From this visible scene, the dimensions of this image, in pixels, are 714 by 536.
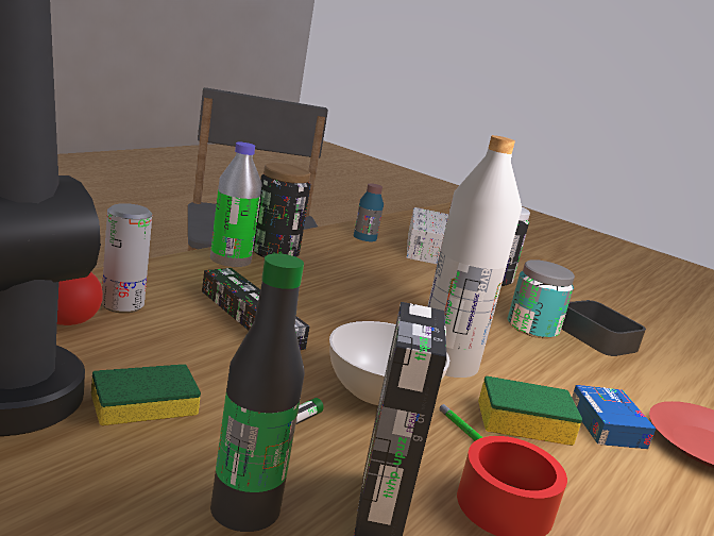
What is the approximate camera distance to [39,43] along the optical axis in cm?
60.1

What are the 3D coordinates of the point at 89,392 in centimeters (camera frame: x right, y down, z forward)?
(-27.5, 12.9, 74.1)

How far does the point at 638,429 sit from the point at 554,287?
0.30 metres

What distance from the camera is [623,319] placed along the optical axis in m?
1.14

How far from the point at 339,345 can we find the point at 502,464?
25.0 centimetres

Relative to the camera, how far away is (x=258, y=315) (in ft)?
1.79

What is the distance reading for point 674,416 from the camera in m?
0.90

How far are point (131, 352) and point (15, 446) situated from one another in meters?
0.20

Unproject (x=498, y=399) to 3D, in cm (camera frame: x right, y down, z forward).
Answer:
(16.4, 15.2, 80.2)

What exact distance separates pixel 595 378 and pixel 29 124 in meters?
0.78

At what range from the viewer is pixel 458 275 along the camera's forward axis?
0.87m

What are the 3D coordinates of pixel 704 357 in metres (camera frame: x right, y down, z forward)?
(0.582, 0.150, 1.141)

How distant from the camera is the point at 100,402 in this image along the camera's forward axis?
685mm

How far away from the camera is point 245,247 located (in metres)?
1.14

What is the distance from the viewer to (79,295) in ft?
2.74

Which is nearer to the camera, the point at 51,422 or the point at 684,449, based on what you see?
the point at 51,422

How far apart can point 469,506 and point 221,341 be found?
392 millimetres

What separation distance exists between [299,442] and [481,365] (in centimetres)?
34.1

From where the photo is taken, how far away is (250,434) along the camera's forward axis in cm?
55.6
